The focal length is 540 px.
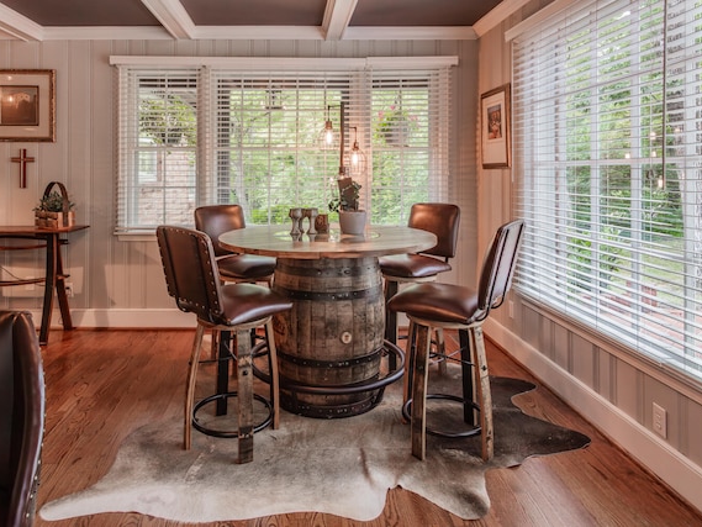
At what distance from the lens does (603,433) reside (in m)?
2.52

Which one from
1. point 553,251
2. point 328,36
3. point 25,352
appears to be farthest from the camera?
point 328,36

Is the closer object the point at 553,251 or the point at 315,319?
the point at 315,319

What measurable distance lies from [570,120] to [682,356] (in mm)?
1450

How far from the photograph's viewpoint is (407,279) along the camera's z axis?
3.13 meters

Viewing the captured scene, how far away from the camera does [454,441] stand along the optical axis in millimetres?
2393

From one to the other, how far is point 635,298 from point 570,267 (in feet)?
1.98

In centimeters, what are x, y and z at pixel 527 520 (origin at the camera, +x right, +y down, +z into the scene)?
(60, 87, 184)

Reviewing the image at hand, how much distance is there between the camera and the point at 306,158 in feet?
14.1

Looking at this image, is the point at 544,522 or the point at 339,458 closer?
the point at 544,522

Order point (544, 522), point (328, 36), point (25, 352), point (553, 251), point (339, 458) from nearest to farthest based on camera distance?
point (25, 352), point (544, 522), point (339, 458), point (553, 251), point (328, 36)

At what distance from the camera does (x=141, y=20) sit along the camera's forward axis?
155 inches

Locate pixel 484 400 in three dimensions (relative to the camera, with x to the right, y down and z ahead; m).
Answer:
(0.55, 0.56, 2.22)

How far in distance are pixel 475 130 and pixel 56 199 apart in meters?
3.28

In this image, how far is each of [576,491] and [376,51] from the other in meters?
3.42

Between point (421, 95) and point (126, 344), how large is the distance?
2951 millimetres

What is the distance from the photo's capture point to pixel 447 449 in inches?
90.9

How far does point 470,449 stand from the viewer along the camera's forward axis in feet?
7.60

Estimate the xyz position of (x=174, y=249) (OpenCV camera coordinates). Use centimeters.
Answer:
(-71, -5, 214)

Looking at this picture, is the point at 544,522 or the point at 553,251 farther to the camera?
the point at 553,251

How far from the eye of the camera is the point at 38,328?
13.4 feet

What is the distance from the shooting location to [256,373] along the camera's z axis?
8.28 ft

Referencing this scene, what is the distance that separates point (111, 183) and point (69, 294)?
968 millimetres
